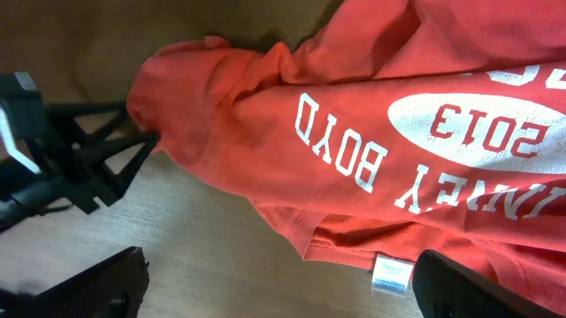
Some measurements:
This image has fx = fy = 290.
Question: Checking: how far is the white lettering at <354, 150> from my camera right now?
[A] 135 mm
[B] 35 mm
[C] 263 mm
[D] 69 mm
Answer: [C]

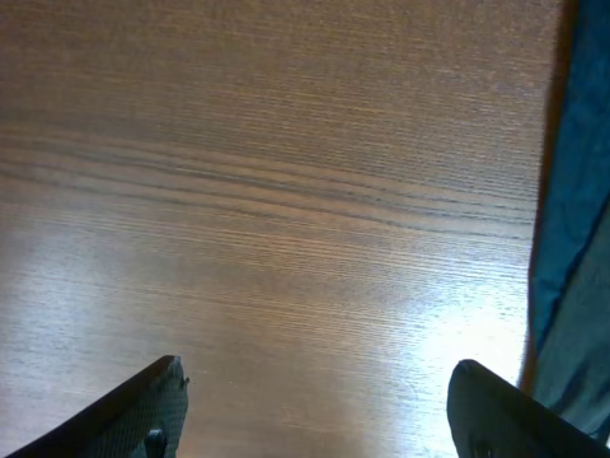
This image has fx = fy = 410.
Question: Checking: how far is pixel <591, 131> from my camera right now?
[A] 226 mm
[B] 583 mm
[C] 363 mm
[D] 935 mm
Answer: [A]

